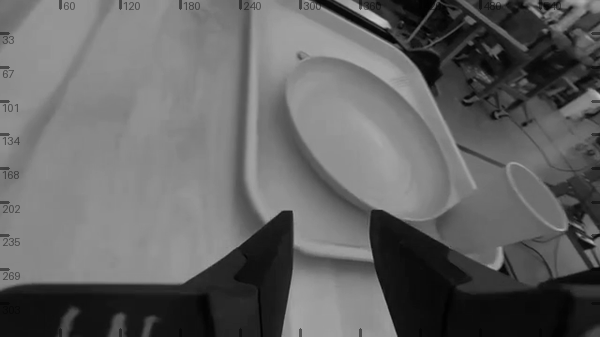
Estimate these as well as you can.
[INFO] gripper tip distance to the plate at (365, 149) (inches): 10.7
